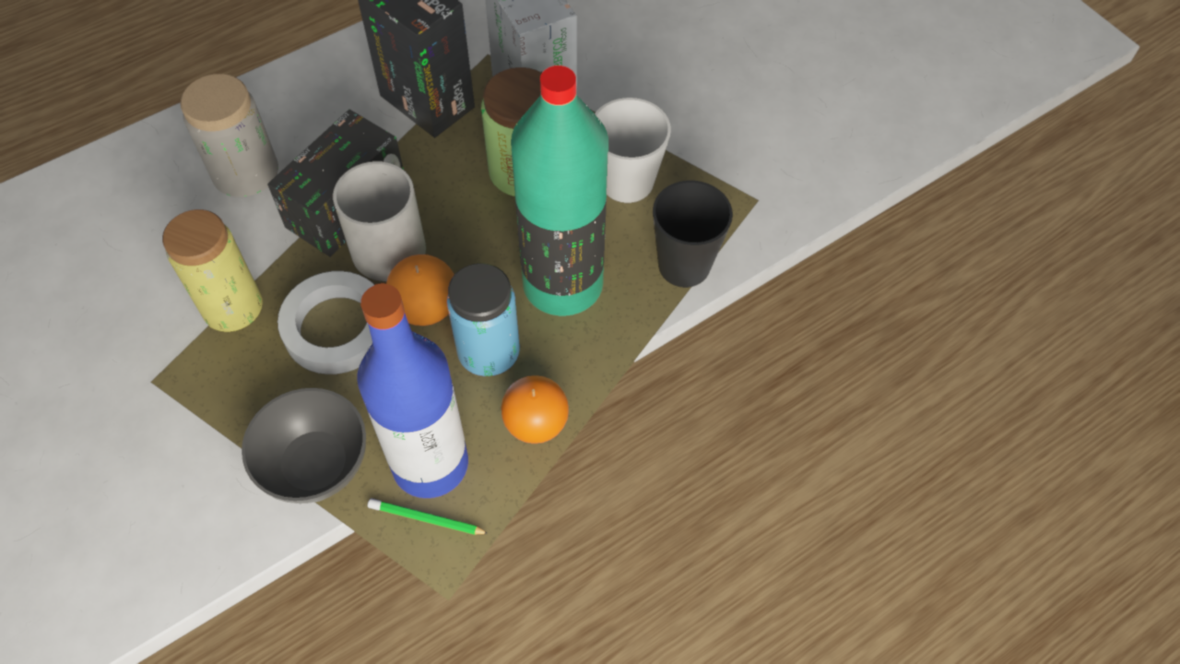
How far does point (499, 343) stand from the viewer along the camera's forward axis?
1043 mm

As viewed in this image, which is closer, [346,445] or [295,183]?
[346,445]

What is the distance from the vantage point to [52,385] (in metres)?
1.089

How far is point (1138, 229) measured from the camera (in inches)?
93.04

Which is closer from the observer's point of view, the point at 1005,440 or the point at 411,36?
the point at 411,36

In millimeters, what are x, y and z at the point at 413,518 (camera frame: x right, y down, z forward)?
(-168, 178, 1016)

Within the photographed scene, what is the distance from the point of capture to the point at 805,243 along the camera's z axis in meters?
1.187

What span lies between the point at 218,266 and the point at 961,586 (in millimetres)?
1489

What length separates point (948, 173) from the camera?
7.992 ft

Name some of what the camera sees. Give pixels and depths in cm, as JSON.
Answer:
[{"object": "bottle", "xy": [560, 196], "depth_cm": 95.7}, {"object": "cup", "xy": [633, 139], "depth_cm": 121.2}]

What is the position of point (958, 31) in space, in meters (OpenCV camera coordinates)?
(0.468, -0.381, 1.354)

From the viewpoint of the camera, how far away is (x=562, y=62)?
1178 millimetres

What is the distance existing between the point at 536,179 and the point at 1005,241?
1700 millimetres

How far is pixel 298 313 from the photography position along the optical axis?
1.113 m

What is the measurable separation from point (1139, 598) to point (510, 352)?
1467mm

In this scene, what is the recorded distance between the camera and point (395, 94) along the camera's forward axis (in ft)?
4.106

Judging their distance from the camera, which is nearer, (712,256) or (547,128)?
(547,128)

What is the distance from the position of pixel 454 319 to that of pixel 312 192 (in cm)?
23.1
